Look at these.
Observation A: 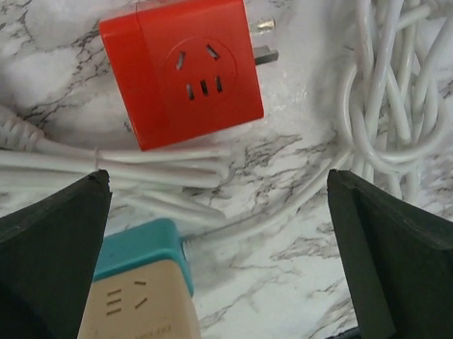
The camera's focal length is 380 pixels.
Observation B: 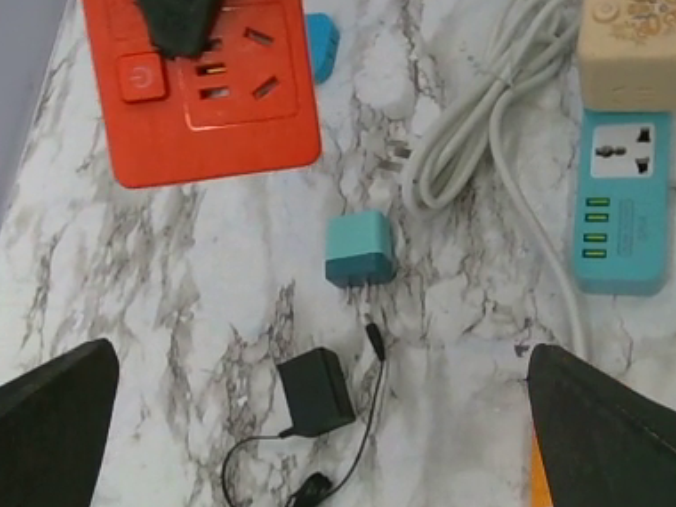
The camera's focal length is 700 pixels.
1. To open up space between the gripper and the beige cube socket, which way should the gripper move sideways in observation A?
Right
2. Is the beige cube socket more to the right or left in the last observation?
Right
